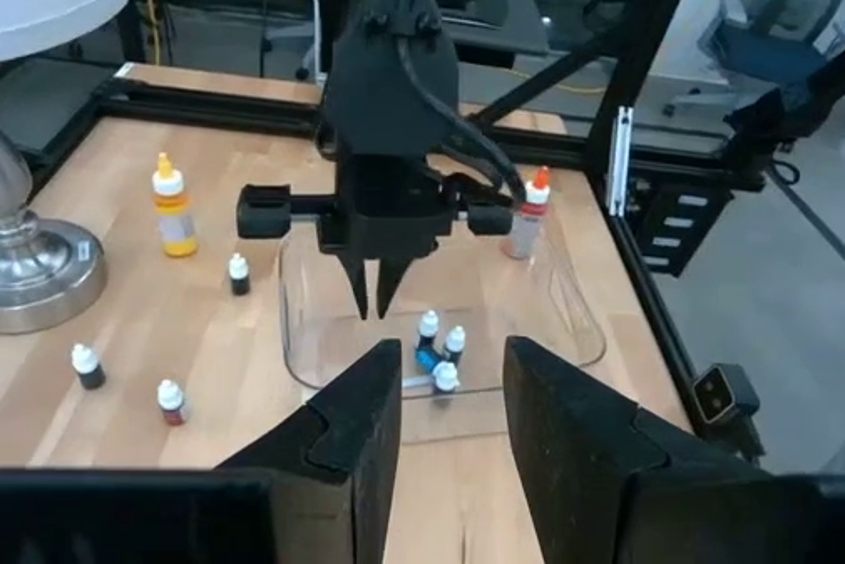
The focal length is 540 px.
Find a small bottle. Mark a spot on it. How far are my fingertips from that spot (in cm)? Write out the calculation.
Where the fingertips would meet: pixel (456, 364), depth ≈ 11.0 cm
Small bottle: pixel (173, 201), depth ≈ 54.5 cm
Ahead = object depth - fingertip depth = 54.5 - 11.0 = 43.5 cm
Right of the fingertips ≈ -24.5 cm
Down from the fingertips ≈ -8.8 cm
Straight-line distance = sqrt(ahead^2 + right^2 + down^2) = sqrt(43.5^2 + (-24.5)^2 + (-8.8)^2) = 50.7 cm
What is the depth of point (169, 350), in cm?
50.3
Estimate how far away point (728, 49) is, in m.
3.168
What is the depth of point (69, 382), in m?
0.464
